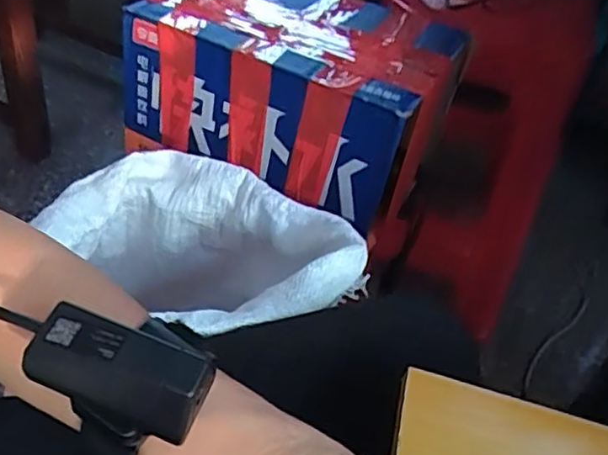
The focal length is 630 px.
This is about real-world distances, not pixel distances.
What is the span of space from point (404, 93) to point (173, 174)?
0.231m

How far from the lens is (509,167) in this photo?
976 mm

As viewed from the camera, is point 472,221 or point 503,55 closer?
point 503,55

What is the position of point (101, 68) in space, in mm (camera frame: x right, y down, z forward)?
(-449, -353, 1380)

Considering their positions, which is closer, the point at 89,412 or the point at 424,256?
the point at 89,412

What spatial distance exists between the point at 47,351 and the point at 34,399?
74 millimetres

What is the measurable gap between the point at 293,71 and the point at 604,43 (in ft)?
2.753

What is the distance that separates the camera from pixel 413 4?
0.865 metres

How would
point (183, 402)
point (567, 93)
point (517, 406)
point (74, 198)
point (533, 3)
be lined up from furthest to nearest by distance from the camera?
point (567, 93)
point (533, 3)
point (74, 198)
point (517, 406)
point (183, 402)

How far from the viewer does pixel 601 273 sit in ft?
3.799

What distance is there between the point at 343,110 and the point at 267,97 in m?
0.081

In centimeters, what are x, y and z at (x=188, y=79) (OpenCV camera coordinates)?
(-12.6, -16.0, 68.3)

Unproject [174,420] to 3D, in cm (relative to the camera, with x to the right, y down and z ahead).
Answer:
(-4.8, 7.2, 22.6)

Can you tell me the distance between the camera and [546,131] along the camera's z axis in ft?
3.068

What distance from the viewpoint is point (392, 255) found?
90.0 centimetres

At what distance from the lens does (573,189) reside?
122.0 centimetres

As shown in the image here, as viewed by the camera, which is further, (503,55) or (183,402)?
(503,55)

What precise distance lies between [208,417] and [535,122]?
0.788 metres

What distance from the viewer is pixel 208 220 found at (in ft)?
2.016

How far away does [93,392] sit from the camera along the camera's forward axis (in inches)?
8.96

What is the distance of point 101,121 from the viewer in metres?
1.354

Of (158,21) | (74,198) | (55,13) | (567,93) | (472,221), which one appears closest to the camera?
(74,198)

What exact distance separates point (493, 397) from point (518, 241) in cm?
72.4
